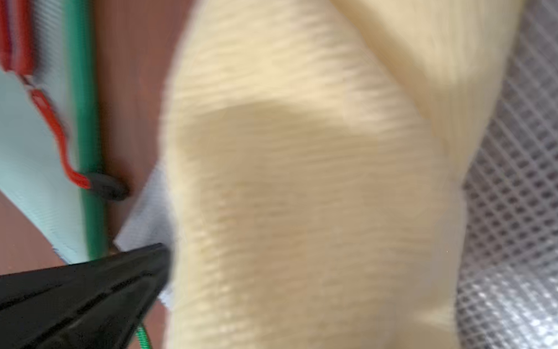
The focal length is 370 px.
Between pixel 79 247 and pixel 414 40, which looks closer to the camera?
pixel 414 40

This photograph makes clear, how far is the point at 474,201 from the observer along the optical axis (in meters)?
0.095

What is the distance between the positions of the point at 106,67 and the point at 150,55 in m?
0.032

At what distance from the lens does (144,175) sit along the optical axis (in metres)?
0.184

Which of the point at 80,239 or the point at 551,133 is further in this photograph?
the point at 80,239

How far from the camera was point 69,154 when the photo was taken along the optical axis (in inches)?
8.17

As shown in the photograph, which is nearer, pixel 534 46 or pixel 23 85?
pixel 534 46

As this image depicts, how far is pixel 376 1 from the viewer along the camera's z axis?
0.246 feet

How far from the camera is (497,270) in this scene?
97 mm

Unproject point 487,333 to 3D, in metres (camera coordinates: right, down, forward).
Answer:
(0.063, 0.044, 0.104)

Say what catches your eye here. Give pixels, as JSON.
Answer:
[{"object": "cloth", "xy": [312, 158]}]

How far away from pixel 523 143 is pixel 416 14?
0.129ft

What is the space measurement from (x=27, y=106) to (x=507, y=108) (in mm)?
243

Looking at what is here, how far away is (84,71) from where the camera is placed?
17.7 cm

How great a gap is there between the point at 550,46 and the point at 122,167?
180mm

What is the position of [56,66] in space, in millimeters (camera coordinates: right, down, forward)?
(-105, -47, 191)

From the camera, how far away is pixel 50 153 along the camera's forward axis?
230 mm

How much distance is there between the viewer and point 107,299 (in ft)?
0.548
